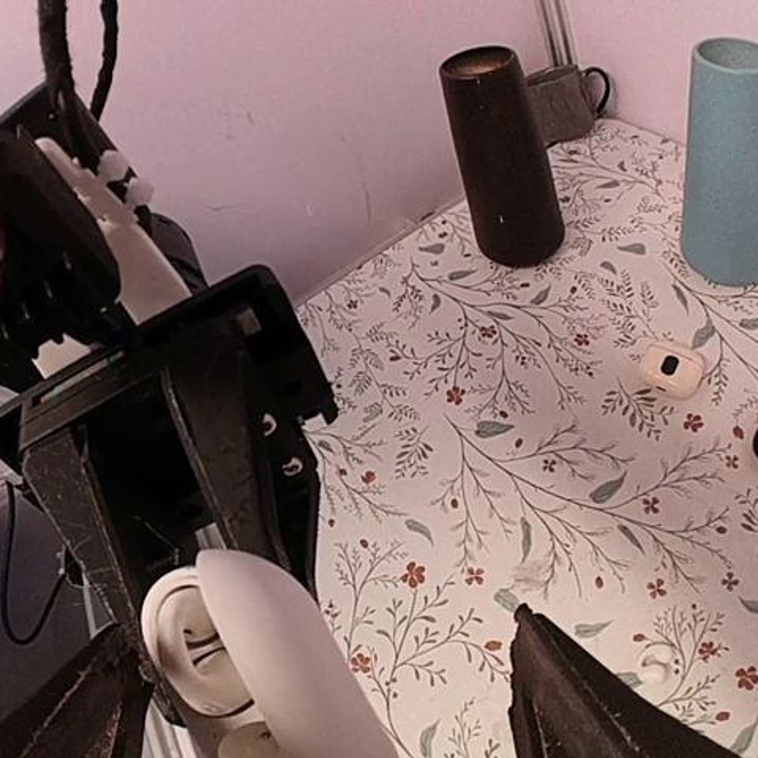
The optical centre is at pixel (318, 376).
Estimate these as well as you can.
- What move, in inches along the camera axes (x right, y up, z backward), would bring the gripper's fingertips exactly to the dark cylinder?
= (6.0, 10.1, -12.8)
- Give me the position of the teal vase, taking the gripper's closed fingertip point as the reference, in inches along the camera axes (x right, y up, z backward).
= (11.9, 9.7, -7.3)
